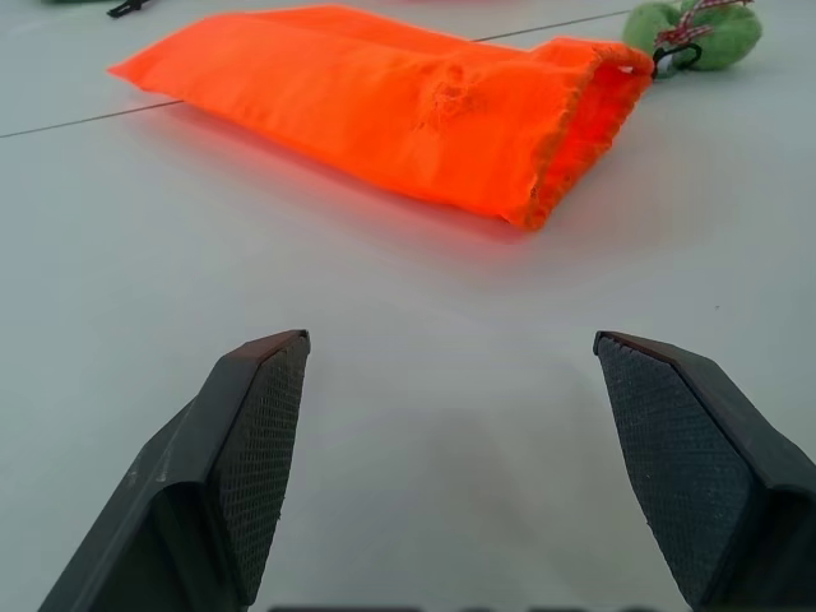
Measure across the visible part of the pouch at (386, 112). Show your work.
Actual span ≈ 22.4 cm
Endpoints: (120, 78), (612, 141)
Apparent span = sqrt((612 - 120)^2 + (141 - 78)^2) = 496 px
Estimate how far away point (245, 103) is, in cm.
20.8
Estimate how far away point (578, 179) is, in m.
0.189
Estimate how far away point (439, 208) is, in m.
0.193
